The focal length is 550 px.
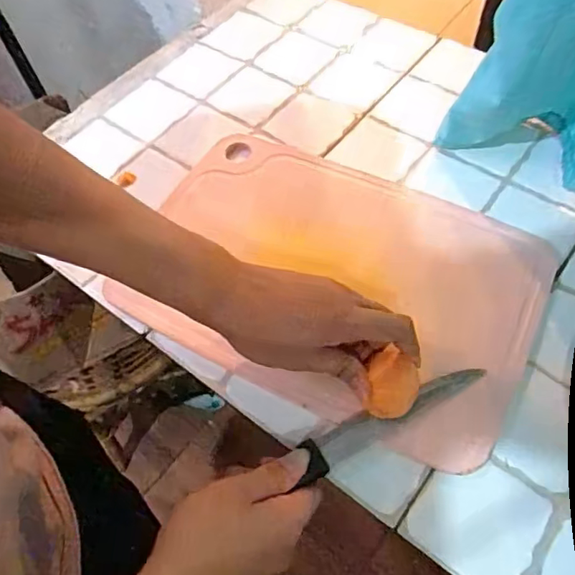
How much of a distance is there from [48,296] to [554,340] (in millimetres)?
675

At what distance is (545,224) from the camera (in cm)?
50.3

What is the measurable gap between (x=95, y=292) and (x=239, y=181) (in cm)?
17.4

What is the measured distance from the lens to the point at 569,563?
14.40 inches

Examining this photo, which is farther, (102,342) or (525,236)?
(102,342)

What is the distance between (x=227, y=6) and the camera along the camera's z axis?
2.394 ft

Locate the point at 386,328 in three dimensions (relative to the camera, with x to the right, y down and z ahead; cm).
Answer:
(6.9, 2.9, 38.9)

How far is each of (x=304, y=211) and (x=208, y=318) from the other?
0.595 feet

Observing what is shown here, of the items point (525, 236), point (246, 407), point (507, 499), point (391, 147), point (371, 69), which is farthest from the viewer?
point (371, 69)

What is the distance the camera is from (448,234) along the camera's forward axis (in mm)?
497

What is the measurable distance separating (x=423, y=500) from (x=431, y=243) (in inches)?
8.65

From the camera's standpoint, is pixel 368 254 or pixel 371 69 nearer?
pixel 368 254

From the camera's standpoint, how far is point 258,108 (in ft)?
2.002

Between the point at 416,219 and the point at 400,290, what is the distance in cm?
7.7

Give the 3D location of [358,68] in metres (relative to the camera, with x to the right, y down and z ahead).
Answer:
(0.082, -0.254, 0.640)

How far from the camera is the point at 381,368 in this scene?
0.410 meters

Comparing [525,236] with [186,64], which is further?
[186,64]

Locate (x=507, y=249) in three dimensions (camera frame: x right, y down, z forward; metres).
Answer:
(0.195, -0.033, 0.488)

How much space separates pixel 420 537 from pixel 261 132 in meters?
0.413

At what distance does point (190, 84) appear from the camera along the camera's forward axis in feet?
2.102

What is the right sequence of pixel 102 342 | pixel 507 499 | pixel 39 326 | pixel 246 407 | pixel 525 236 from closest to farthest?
pixel 507 499
pixel 246 407
pixel 525 236
pixel 39 326
pixel 102 342

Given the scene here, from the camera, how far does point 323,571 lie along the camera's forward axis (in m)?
1.166

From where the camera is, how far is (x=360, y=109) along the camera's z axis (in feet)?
1.966
